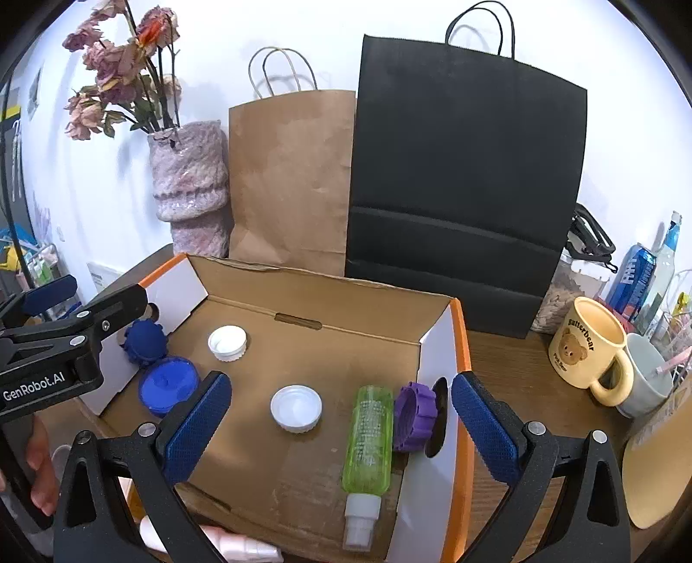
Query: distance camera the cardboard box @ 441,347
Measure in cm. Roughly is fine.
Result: 22 cm
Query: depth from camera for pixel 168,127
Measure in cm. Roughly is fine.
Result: 26 cm
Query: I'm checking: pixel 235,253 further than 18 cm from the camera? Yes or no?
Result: yes
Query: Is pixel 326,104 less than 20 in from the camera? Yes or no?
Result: yes
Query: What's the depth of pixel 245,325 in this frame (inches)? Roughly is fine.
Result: 11 in
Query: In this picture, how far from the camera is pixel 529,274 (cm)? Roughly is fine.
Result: 25 cm
